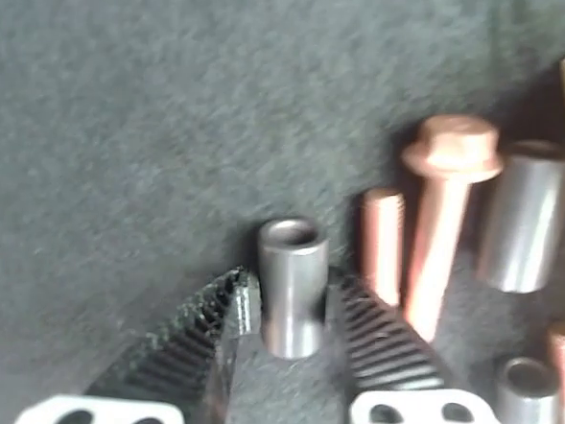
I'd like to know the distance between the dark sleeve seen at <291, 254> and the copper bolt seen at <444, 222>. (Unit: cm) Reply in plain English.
Straight-line distance, the dark sleeve seen at <291, 254> to the copper bolt seen at <444, 222>: 4.2 centimeters.
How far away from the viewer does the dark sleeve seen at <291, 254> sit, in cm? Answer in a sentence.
The dark sleeve seen at <291, 254> sits 10.8 centimeters from the camera.
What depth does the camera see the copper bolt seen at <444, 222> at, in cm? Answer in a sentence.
From the lens, the copper bolt seen at <444, 222> is about 11.5 centimeters away.
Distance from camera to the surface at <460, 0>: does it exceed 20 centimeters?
Nope
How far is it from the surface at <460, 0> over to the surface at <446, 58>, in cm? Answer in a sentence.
distance from the surface at <460, 0> to the surface at <446, 58> is roughly 1.3 centimeters
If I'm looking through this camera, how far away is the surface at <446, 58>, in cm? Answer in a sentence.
The surface at <446, 58> appears at a camera distance of 10.6 centimeters.
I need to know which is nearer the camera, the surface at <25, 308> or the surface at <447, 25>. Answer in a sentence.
The nearer to the camera, of the surface at <25, 308> and the surface at <447, 25>, is the surface at <447, 25>.
